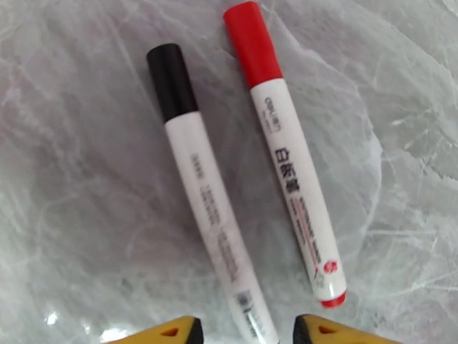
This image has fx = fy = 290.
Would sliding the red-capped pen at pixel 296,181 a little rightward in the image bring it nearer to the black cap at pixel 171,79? no
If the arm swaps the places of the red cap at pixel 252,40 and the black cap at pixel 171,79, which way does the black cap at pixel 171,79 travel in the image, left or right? right
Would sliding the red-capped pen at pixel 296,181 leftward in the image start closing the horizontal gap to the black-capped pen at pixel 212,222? yes
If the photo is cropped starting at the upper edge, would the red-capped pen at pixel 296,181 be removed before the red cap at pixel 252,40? no
